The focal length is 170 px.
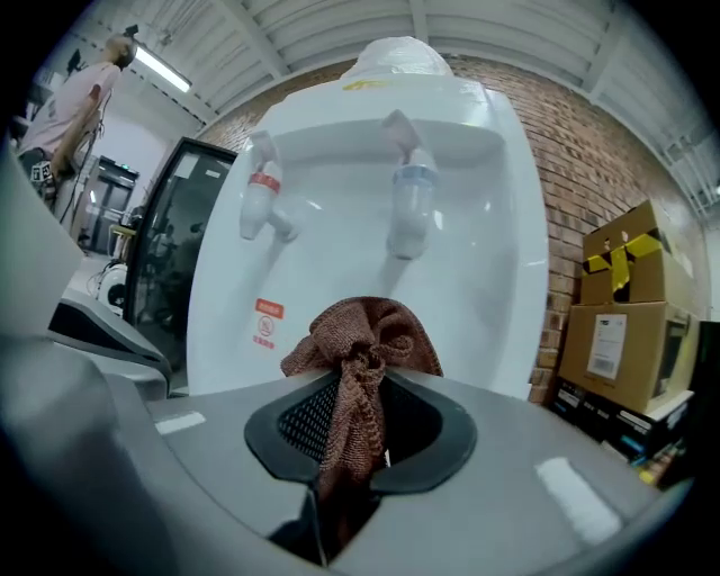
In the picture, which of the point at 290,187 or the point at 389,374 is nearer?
the point at 389,374

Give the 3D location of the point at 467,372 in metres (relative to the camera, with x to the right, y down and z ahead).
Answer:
(0.070, 0.060, 0.095)

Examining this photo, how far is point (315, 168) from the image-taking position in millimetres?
151

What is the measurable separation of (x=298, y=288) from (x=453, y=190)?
15.3cm

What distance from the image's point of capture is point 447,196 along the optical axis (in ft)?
0.394

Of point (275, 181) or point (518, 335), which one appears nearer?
point (518, 335)

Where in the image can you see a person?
(79, 84)

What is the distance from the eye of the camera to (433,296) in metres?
0.115

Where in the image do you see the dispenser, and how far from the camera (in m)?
(484, 260), 0.105 m

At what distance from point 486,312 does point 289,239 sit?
0.549 feet

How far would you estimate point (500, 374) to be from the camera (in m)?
0.076

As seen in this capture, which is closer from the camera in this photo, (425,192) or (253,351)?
(425,192)

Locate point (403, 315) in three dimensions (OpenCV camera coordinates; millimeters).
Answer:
(27, 21, 110)

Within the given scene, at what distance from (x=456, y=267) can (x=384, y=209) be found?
72mm

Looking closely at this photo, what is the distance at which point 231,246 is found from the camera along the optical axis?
152mm

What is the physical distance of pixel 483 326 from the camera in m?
0.095

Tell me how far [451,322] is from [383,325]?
0.049 meters

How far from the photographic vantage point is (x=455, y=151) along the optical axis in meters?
0.110

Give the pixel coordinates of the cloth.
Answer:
[362, 339]

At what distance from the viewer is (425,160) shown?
0.074 meters
